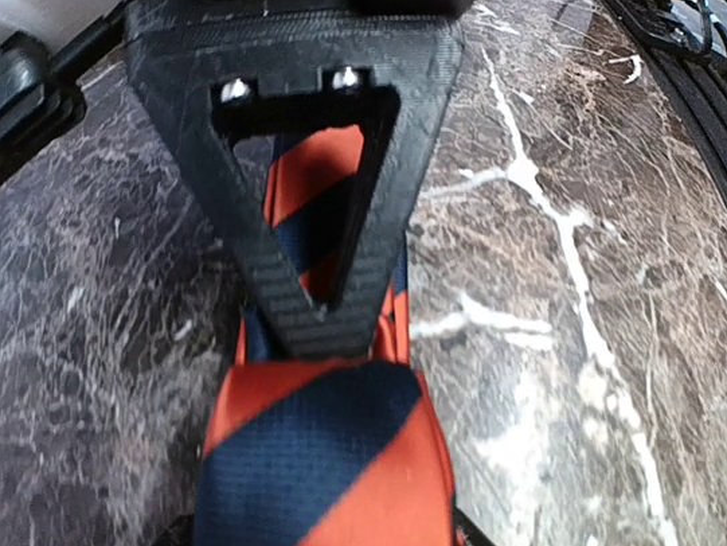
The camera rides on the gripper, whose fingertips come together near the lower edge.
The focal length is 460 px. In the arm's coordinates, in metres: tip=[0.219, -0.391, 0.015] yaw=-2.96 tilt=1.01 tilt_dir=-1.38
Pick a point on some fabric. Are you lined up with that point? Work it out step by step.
Fabric: at (325, 503)
Going straight down, the gripper lands at: (320, 535)
Gap right in the picture ≈ 0.002 m
Gap up in the picture ≈ 0.003 m
Picture right, in the arm's axes = (cos(yaw), sin(yaw)) = (cos(-2.96), sin(-2.96)) = (-0.984, -0.181)
Picture up, in the arm's axes = (-sin(yaw), cos(yaw)) = (0.181, -0.984)
Move = gap right × picture right + gap up × picture up = 0.002 × (-0.984, -0.181) + 0.003 × (0.181, -0.984) = (-0.001, -0.003) m
Target = tip + move = (0.219, -0.391) + (-0.001, -0.003) = (0.218, -0.394) m
Length of the move = √((-0.001)² + (-0.003)²) = 0.003 m
Lined up (within 0.02 m)? 0.003 < 0.02, so yes
